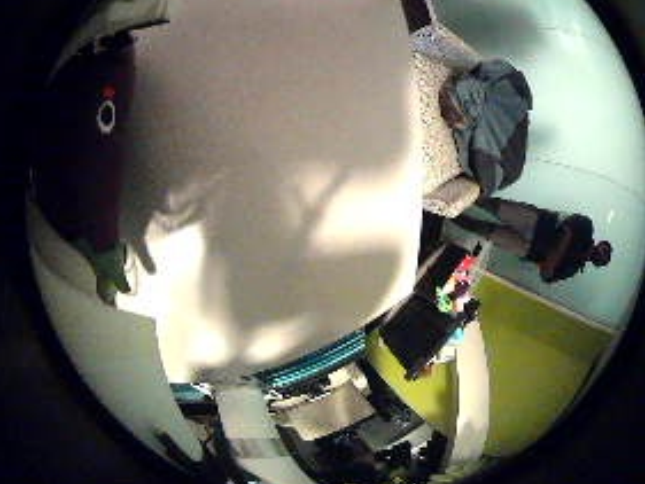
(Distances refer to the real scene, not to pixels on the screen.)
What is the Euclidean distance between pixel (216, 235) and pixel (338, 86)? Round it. Around 0.15 m.
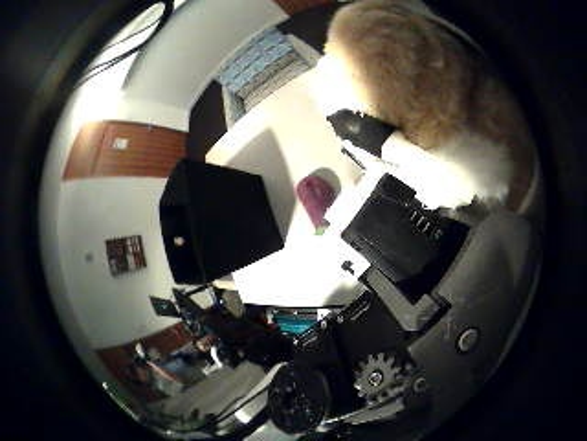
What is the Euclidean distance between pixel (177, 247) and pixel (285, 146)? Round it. Around 0.50 m.
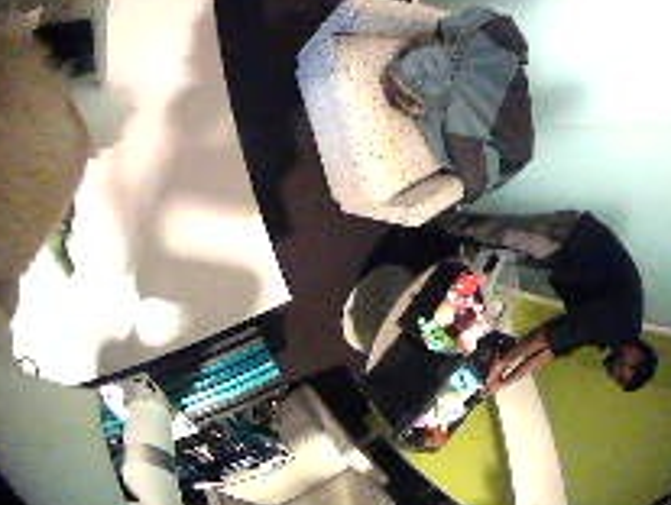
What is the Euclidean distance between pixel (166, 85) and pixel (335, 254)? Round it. Around 1.18 m.
